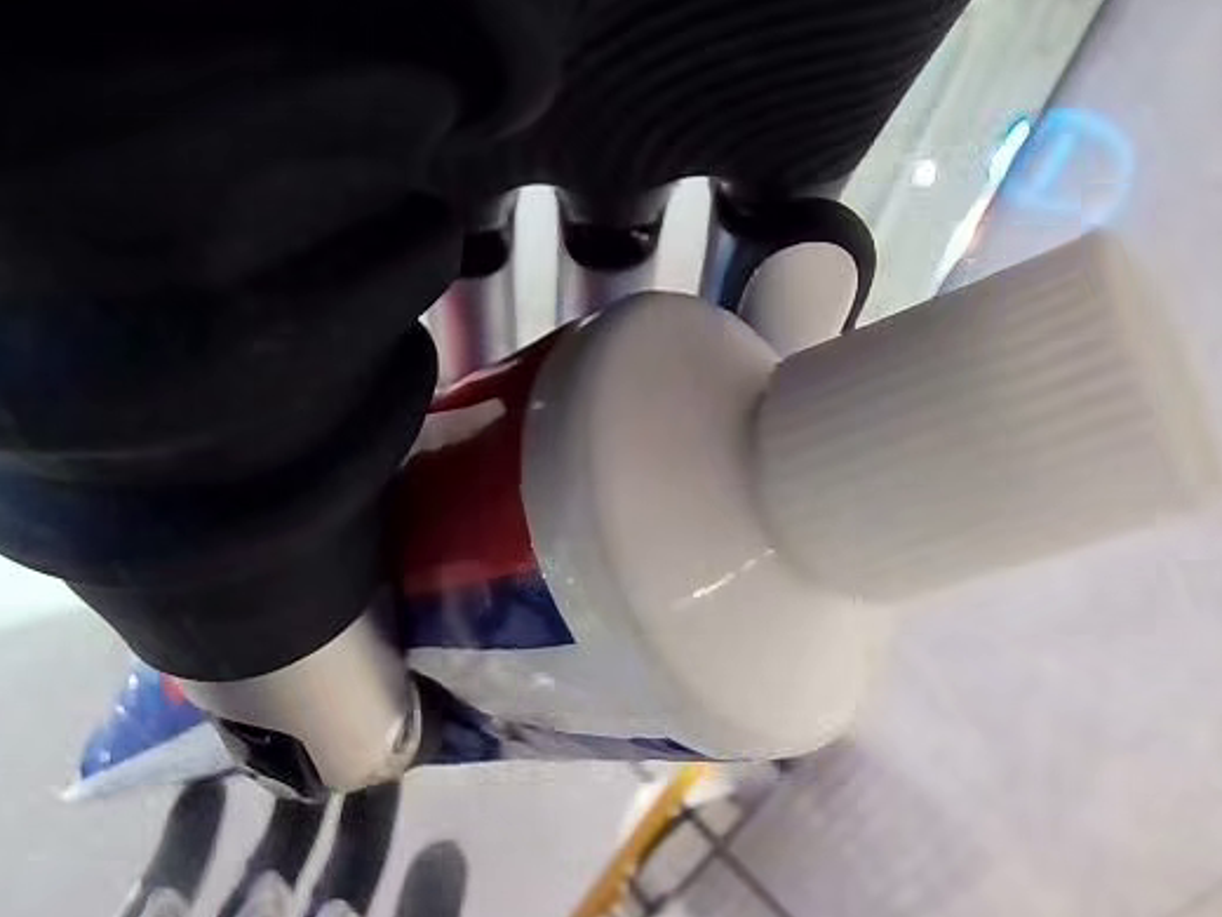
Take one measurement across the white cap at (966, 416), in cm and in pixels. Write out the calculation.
True size ~ 2.4 cm
Opposite edges: (920, 306), (1026, 559)
Size in pixels = sqrt((1026 - 920)**2 + (559 - 306)**2) = 274 px
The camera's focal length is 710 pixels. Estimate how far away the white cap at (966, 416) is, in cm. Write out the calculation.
Distance from the camera = focal length * true size / size in pixels = 710 * 2.4 / 274 = 6.2 cm
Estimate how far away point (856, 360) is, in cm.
6.5
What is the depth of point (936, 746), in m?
0.489
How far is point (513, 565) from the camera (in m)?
0.077
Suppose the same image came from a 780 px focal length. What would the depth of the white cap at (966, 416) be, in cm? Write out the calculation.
Distance from the camera = focal length * true size / size in pixels = 780 * 2.4 / 274 = 6.8 cm
